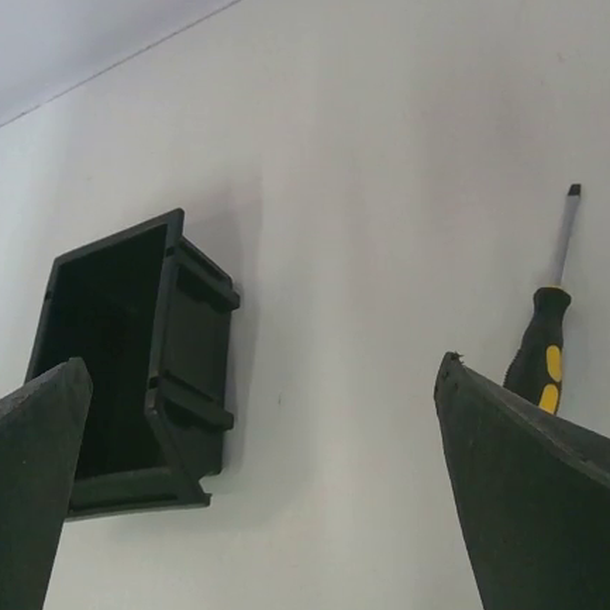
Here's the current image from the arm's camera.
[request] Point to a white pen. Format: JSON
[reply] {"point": null}
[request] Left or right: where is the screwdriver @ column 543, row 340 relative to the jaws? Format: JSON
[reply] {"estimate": "right"}
